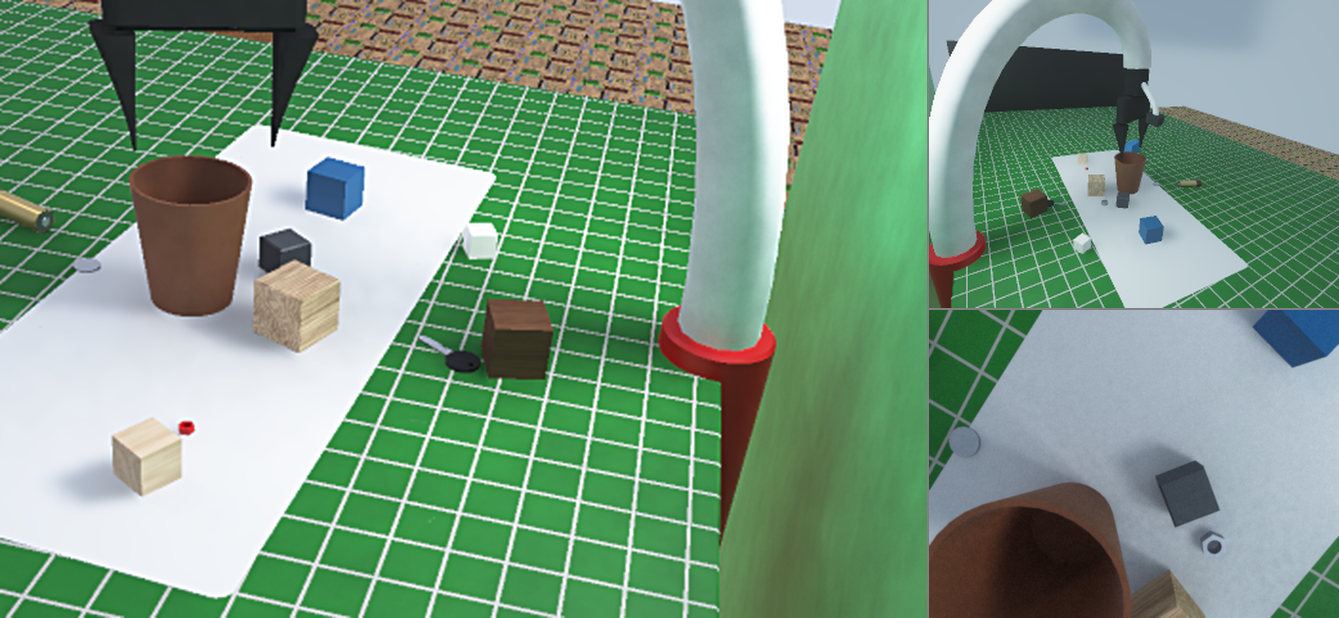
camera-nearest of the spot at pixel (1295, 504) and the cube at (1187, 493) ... cube at (1187, 493)
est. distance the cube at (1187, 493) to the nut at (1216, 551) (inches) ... 2.4
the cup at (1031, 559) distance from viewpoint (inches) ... 8.3
